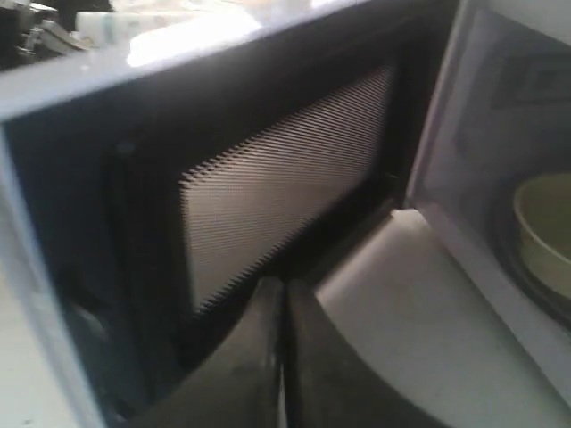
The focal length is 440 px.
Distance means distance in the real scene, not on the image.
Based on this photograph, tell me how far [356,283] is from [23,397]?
0.27m

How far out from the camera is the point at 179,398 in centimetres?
6.5

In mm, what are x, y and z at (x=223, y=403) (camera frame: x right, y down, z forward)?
(-9, 30, 63)

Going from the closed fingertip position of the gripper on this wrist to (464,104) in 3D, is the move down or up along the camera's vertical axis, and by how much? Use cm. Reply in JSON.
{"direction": "up", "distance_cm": 10.2}

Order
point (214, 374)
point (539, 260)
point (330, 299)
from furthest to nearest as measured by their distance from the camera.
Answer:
point (330, 299) > point (539, 260) > point (214, 374)

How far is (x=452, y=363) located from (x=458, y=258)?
80 mm

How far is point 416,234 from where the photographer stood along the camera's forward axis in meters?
0.45

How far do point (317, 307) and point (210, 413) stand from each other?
0.137 ft

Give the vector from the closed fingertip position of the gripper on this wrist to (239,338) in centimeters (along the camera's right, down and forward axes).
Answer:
(-0.8, -0.4, -3.5)

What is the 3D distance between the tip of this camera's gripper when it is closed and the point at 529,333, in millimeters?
225

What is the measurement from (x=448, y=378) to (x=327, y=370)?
293mm

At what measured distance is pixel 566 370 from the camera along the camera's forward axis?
24.8 cm

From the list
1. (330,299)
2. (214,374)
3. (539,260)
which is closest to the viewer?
(214,374)

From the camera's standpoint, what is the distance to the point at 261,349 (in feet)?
0.27

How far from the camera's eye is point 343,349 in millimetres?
83

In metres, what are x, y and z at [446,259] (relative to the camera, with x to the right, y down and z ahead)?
(0.155, 0.062, 0.423)

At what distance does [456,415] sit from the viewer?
0.987 feet

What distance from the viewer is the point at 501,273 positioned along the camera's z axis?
11.95 inches

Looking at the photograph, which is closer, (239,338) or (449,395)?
(239,338)

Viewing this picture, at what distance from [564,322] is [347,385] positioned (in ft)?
0.81

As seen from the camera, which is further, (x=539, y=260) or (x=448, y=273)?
(x=448, y=273)

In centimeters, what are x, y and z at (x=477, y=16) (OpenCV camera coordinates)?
(13.2, -12.2, 30.3)

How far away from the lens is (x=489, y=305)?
373 millimetres

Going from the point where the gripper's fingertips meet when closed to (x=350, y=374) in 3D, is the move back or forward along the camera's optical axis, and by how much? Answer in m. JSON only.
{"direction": "back", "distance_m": 0.046}

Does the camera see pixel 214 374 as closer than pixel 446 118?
Yes

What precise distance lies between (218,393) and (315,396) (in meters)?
0.01

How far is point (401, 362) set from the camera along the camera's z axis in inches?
13.22
